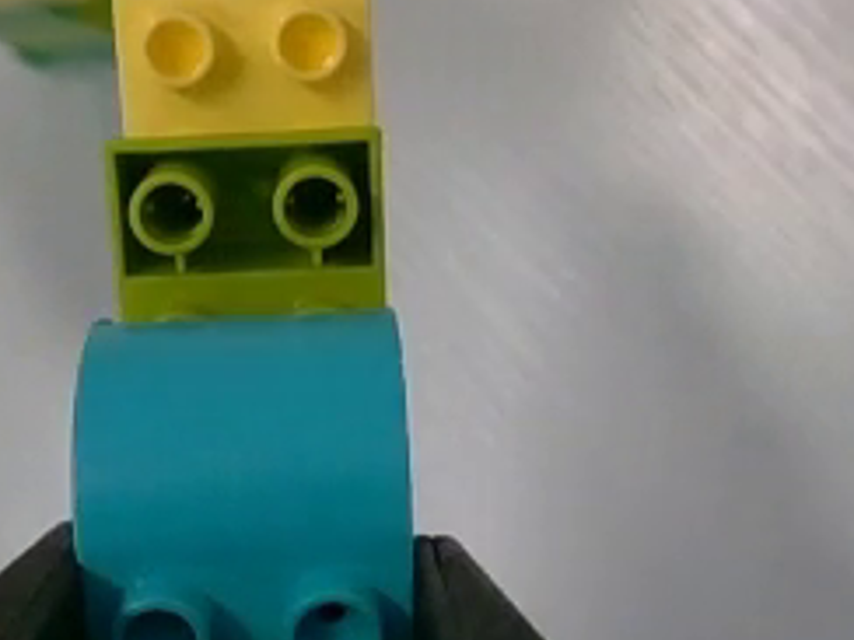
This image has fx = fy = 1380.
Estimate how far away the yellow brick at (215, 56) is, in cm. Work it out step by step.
Physical size ~ 3.1 cm
Edges: (121, 60), (369, 50)
Size in pixels = sqrt((369 - 121)**2 + (60 - 50)**2) = 248 px
Depth = focal length * physical size / size in pixels = 1380 * 3.1 / 248 = 17.2 cm
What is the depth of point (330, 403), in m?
0.134
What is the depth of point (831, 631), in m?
0.287
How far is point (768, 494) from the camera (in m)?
0.291
